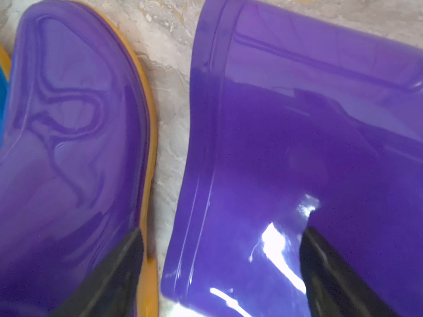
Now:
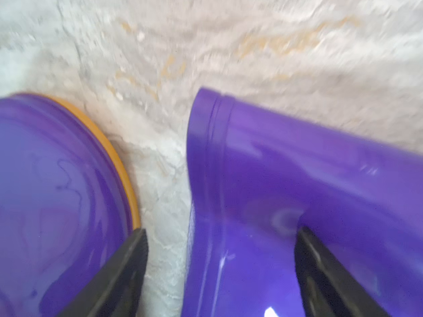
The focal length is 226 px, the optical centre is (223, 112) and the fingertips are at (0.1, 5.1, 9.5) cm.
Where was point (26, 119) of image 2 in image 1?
[70, 21]
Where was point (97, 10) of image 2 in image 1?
out of view
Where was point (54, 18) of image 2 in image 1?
out of view
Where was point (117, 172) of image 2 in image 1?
[142, 85]
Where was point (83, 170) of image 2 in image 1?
[114, 75]
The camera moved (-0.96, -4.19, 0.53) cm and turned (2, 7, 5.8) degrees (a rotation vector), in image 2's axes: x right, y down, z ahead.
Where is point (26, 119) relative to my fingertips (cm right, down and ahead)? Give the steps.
Same point in image 1: (70, 21)
Lens distortion: small, but non-square pixels can throw off triangulation
Depth by eye ≈ 12.6 cm
Right of the camera = (x − centre x) × depth / focal length = (26 − 223) × 12.6 / 226 = -11.0 cm
Down from the camera = (y − centre y) × depth / focal length = (119 − 112) × 12.6 / 226 = 0.4 cm
Offset = (right, down, depth) − fingertips = (-11.0, 0.4, 12.6) − (0.1, 5.1, 9.5) = (-11.1, -4.7, 3.1) cm
Between the fingers? no
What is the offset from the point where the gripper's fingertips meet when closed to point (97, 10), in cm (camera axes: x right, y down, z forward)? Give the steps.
Same point in image 1: out of view, so can't triangulate
Depth by eye ≈ 15.5 cm
Right of the camera ≈ -8.6 cm
Down from the camera ≈ -6.5 cm
Offset = (right, down, depth) − fingertips = (-8.6, -6.5, 15.5) − (0.1, 5.1, 9.5) = (-8.7, -11.6, 6.0) cm
Between the fingers? no
